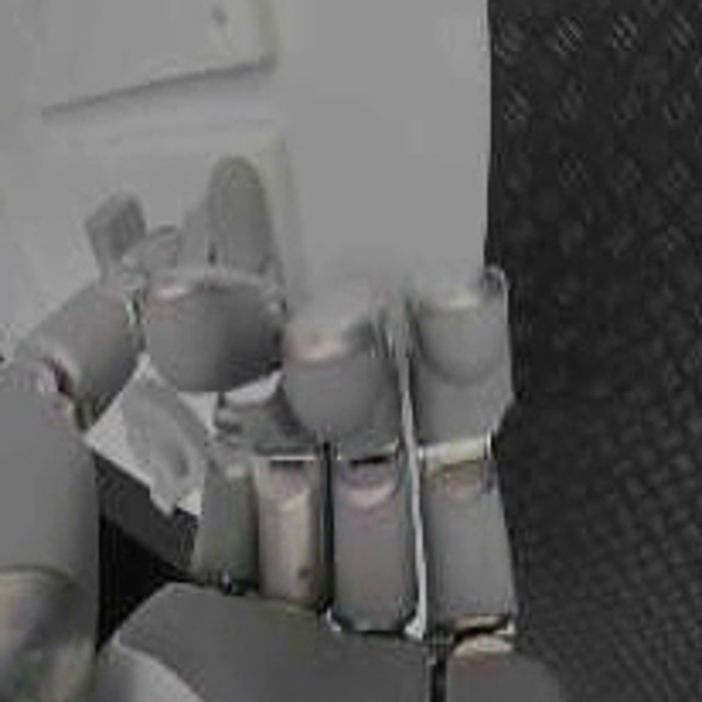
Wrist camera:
I want to know how far the point at column 574, row 223 is from the camera. (in cm) Format: JSON
Answer:
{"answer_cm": 11.1}
For this image, is the point at column 80, row 69 less than 6 cm away from the camera? Format: JSON
Answer:
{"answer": false}
Depth ordering question: the point at column 199, row 83 in front of the point at column 250, row 11 relative to the camera? Format: JSON
Answer:
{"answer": false}
